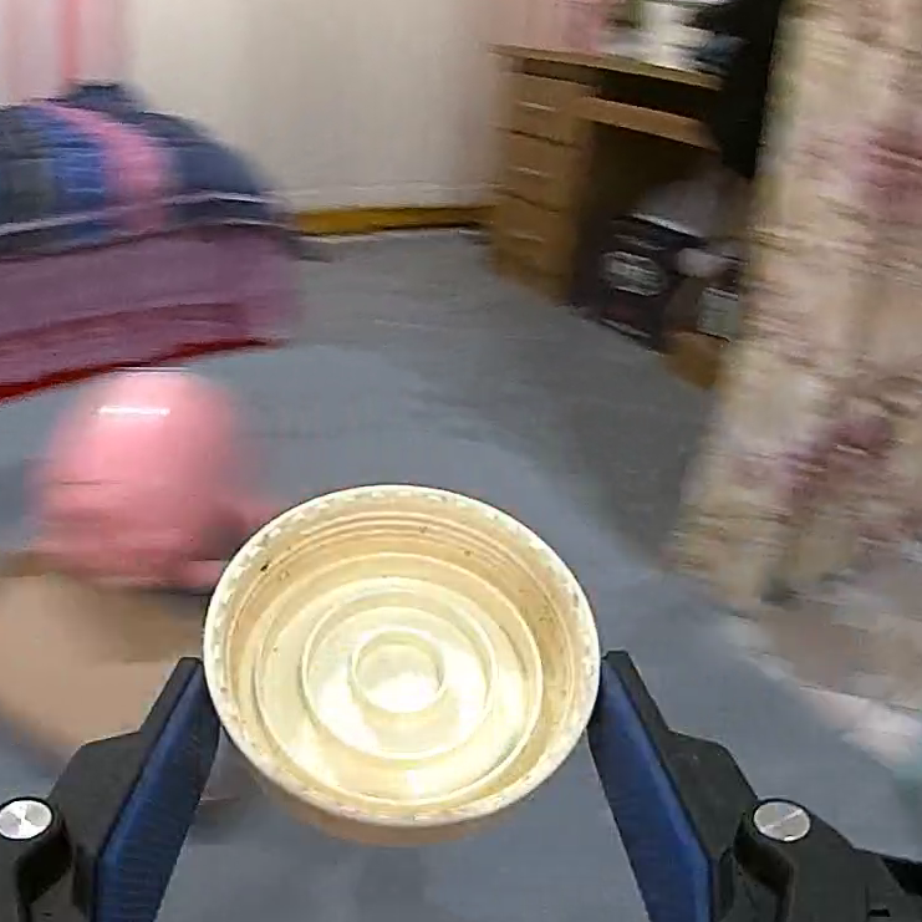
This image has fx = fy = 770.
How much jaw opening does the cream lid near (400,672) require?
It measures about 2.3 in.
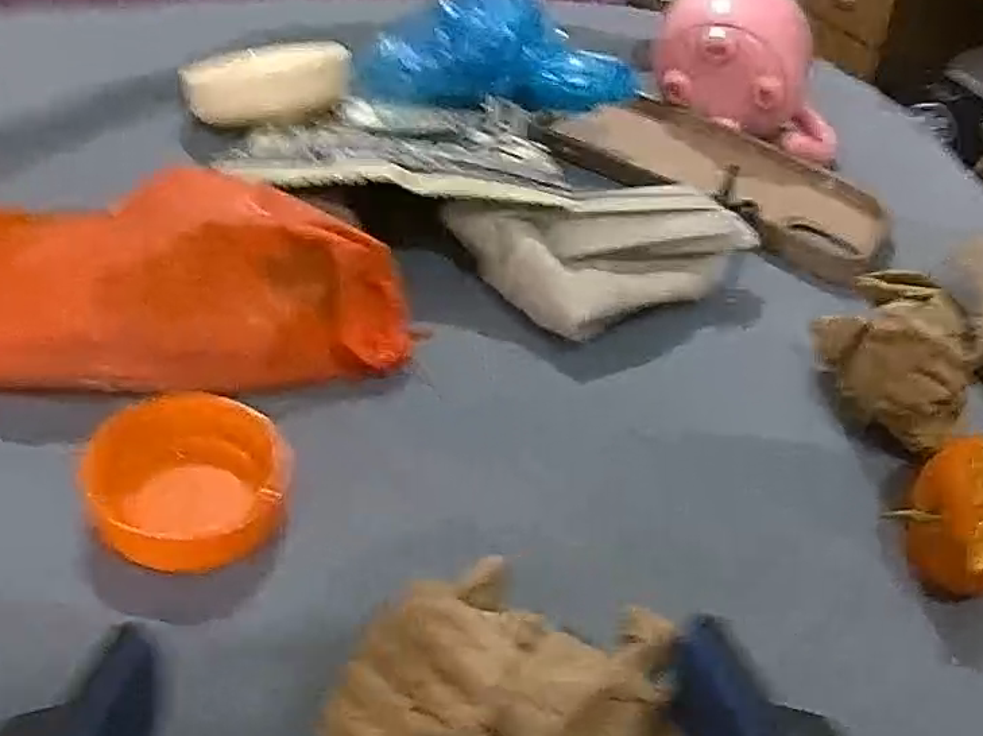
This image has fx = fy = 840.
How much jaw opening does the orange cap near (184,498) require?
It measures about 1.7 in.
